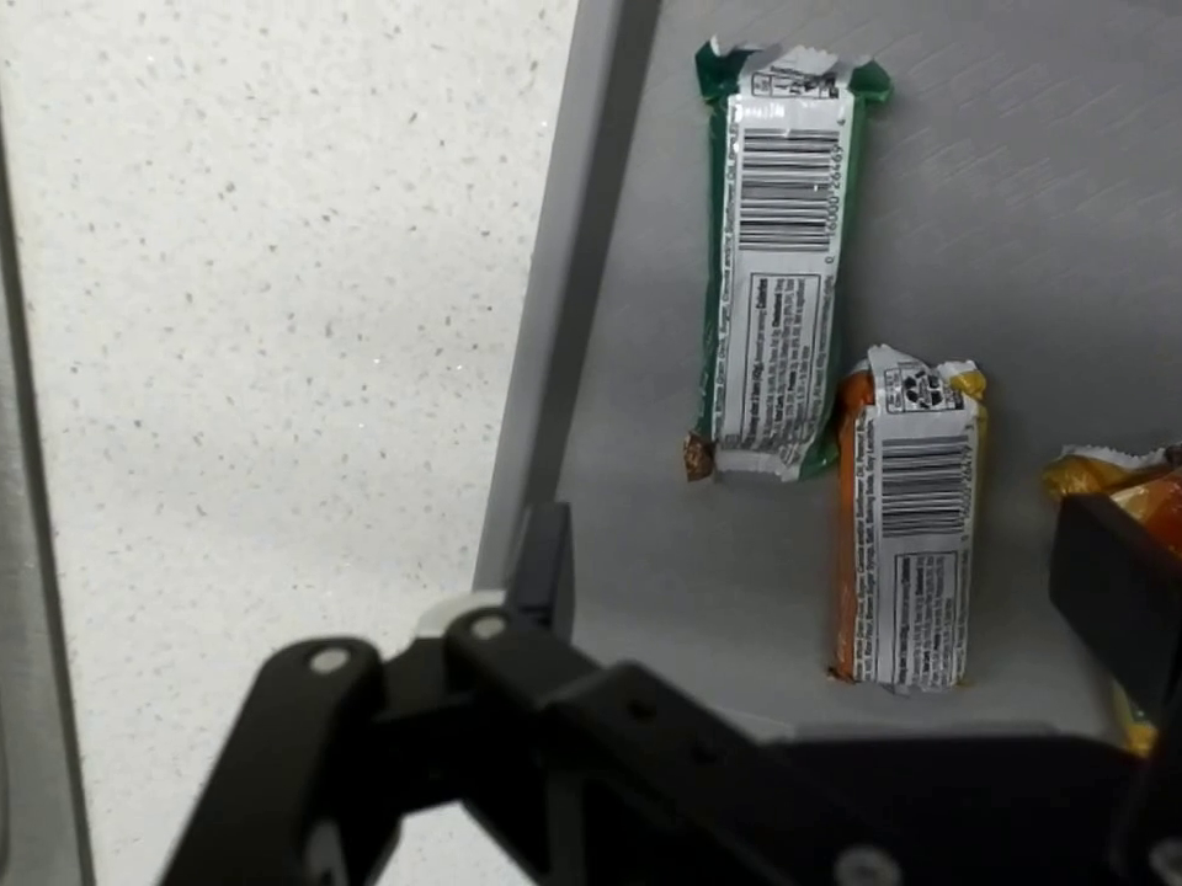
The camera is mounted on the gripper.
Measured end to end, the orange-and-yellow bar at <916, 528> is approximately 108 mm.
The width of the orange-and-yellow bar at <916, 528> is 40 mm.
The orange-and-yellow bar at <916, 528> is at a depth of 272 mm.
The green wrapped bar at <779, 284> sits 263 mm from the camera.
